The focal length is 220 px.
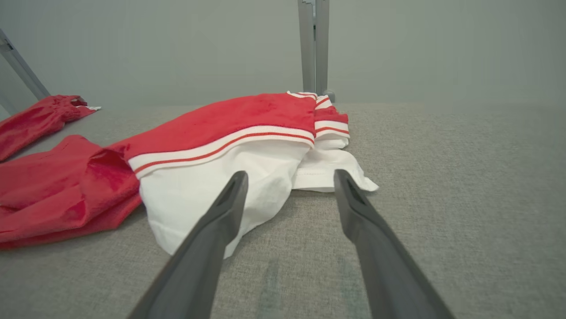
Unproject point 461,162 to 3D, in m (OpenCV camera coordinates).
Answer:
(0.171, 0.004, 0.203)

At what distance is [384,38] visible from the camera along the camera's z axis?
1.605ft

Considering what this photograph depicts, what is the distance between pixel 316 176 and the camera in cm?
18.5

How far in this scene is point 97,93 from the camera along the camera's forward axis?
0.71 meters

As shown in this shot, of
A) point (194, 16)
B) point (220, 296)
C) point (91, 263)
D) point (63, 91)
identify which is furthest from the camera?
point (63, 91)

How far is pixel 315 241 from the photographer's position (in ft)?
0.52

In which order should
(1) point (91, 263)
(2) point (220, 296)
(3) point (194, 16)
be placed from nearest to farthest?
(2) point (220, 296) < (1) point (91, 263) < (3) point (194, 16)

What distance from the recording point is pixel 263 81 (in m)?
0.60

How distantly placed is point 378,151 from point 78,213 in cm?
27.4

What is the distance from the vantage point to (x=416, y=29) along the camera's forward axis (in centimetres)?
46.7

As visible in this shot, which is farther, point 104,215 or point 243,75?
point 243,75

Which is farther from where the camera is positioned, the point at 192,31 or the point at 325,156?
the point at 192,31

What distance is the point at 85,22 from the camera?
1.872 feet

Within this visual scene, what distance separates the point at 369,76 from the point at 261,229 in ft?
1.69

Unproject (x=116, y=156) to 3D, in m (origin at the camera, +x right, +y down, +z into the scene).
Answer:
(-0.141, -0.002, 0.182)

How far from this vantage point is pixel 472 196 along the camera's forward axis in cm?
17.4

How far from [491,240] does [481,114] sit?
19.7 centimetres

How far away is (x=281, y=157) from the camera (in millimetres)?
181

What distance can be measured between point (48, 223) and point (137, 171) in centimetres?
8.0

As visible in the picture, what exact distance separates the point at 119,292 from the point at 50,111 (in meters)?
0.42

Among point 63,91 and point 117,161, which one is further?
point 63,91

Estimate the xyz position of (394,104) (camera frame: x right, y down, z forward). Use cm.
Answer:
(16.1, -7.8, 31.1)

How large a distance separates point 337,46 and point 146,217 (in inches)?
20.58
